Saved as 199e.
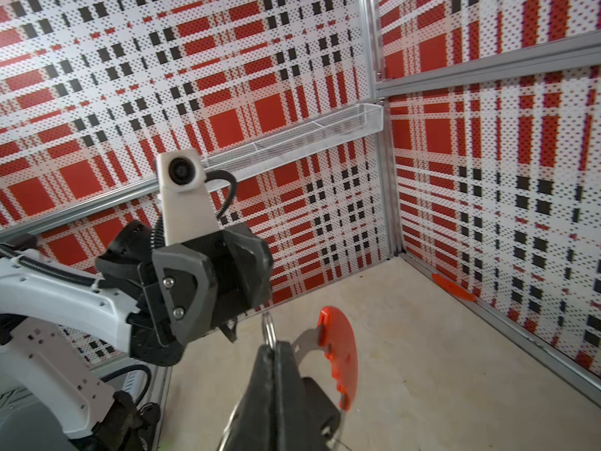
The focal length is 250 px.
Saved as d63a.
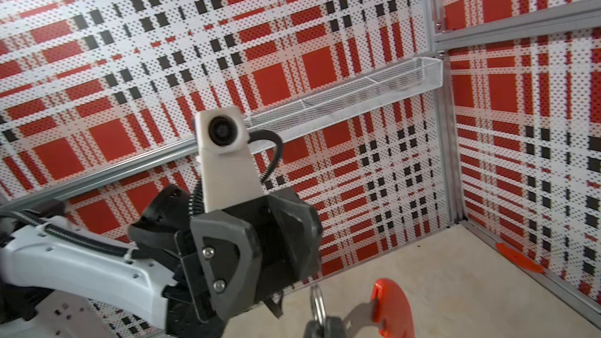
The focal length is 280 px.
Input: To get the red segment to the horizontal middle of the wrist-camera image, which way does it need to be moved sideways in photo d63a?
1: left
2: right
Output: 2: right
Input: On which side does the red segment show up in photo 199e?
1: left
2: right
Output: 1: left
